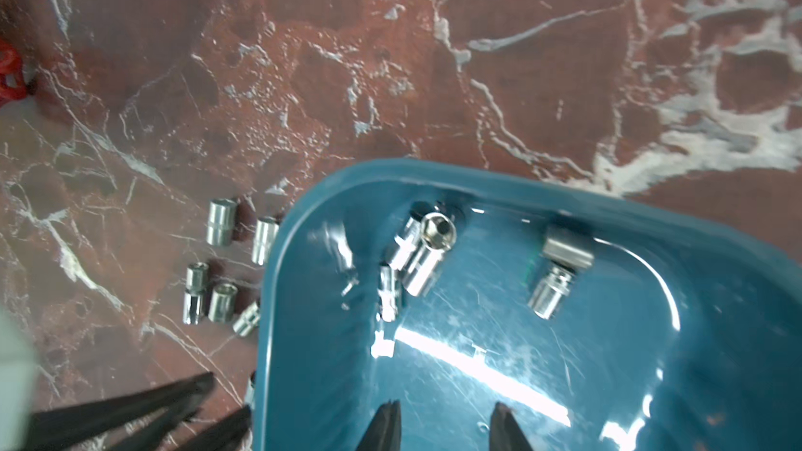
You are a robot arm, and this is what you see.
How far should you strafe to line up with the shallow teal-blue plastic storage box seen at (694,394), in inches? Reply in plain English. Centering the tool tip on the shallow teal-blue plastic storage box seen at (694,394) calls for a sideways translation of 3.8 inches to the right.
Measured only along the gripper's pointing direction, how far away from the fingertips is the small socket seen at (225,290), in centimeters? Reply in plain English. Along the tool axis, the small socket seen at (225,290) sits beyond the tool tip by 9.8 centimeters.
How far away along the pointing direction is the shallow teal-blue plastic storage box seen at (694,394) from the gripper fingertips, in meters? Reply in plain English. The along-axis distance from the fingertips to the shallow teal-blue plastic storage box seen at (694,394) works out to 0.024 meters.
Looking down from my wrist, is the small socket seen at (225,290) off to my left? yes
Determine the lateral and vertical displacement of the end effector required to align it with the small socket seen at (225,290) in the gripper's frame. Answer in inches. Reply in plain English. The sideways and vertical offset from the gripper's axis to the small socket seen at (225,290) is 5.2 inches to the left and 1.1 inches down.
